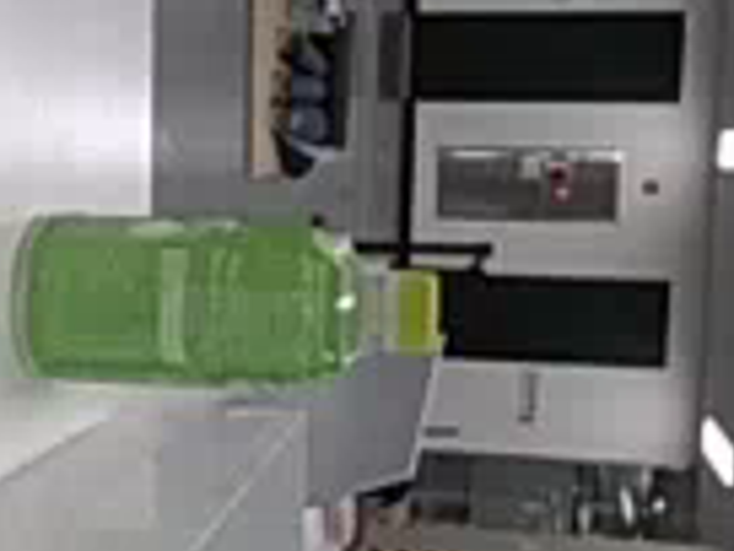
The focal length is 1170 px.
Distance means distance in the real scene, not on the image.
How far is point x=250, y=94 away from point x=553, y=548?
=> 4962 mm
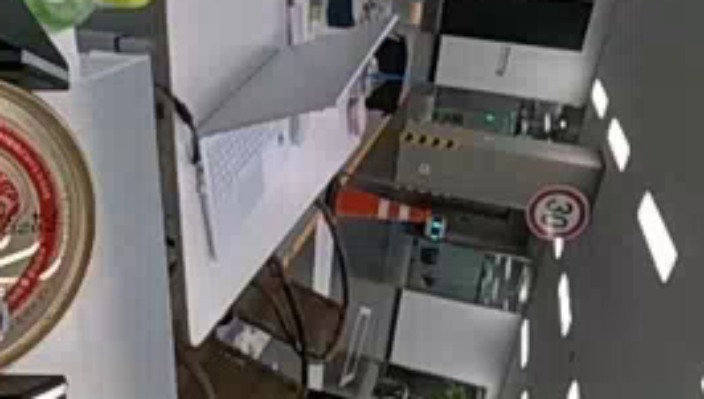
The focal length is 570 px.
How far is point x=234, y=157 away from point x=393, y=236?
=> 11894 mm
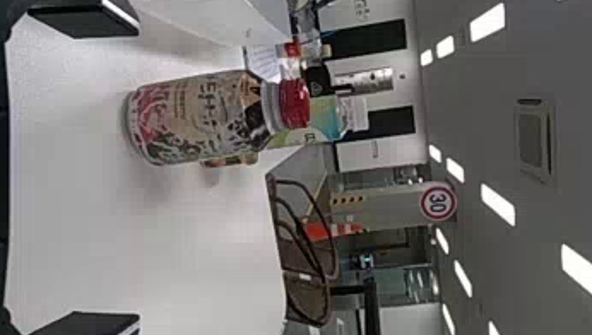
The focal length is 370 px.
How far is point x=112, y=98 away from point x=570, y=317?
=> 4450 mm
